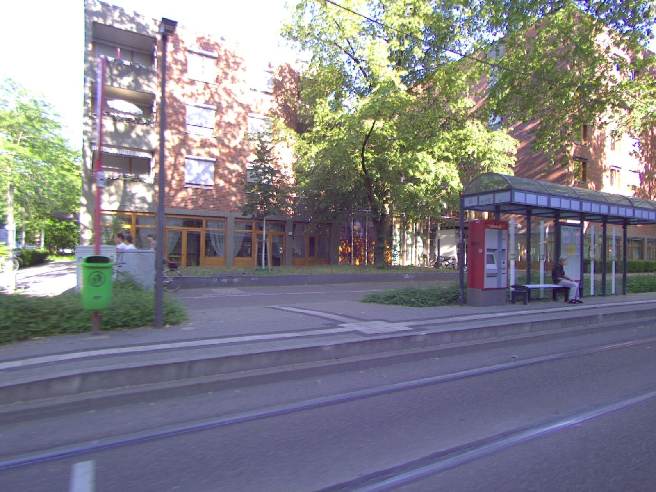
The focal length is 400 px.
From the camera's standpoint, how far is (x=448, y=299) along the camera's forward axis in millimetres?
10276

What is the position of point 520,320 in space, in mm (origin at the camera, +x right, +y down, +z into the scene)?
(3434, 1273, 7294)

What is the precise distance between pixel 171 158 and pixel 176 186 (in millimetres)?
1523

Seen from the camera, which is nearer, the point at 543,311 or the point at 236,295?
the point at 543,311

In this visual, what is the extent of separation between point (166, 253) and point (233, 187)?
12352 millimetres

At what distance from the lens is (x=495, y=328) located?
6932 mm

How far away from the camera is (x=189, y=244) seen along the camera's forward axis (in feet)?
91.4

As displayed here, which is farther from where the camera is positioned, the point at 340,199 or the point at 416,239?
the point at 416,239

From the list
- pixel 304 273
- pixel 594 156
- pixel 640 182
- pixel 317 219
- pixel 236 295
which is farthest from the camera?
pixel 640 182

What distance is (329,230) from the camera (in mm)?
28285

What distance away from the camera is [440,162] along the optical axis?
2080 centimetres

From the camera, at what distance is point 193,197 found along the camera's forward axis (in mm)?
23243

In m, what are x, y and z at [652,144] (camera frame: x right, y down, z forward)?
(32.37, -9.77, 41.25)

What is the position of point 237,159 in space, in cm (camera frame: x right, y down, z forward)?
(-558, -511, 2466)

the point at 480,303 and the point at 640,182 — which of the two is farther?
the point at 640,182

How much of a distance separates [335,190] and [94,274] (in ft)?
64.6

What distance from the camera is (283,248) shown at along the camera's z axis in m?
26.5

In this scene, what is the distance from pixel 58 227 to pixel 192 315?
4273 cm

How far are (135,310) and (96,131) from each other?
268 cm

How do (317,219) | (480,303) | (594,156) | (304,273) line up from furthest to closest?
1. (594,156)
2. (317,219)
3. (304,273)
4. (480,303)

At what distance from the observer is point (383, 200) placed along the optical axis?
2324 centimetres

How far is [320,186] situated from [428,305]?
16451 millimetres

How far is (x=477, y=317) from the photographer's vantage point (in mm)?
7192
